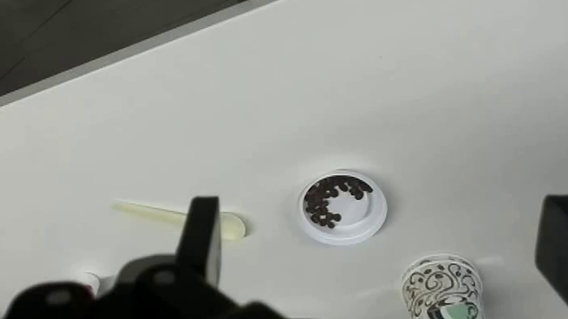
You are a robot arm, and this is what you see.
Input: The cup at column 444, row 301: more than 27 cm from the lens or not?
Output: Yes.
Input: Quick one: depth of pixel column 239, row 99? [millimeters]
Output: 574 mm or so.
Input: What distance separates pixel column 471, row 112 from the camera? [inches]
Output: Maybe 22.4 in.
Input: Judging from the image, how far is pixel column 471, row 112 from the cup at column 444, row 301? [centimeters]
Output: Roughly 19.5 cm.
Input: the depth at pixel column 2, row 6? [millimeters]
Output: I'd estimate 2027 mm.
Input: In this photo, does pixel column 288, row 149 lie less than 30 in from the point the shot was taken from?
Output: Yes.
